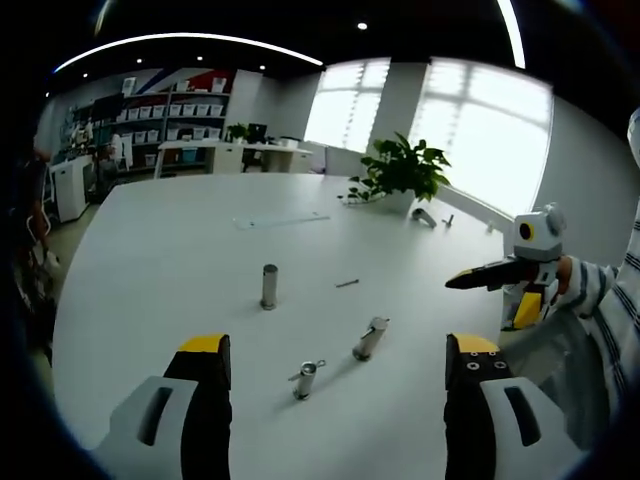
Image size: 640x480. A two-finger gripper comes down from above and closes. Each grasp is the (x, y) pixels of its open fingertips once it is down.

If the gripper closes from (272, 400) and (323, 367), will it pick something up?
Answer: Yes

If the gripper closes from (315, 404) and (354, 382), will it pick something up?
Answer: No

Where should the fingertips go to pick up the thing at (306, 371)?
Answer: [[289, 370], [311, 397]]

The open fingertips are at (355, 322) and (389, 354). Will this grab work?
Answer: Yes

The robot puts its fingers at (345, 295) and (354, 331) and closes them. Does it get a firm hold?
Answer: No

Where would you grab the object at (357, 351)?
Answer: [[369, 320], [370, 362]]

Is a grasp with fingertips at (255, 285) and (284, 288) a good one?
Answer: Yes

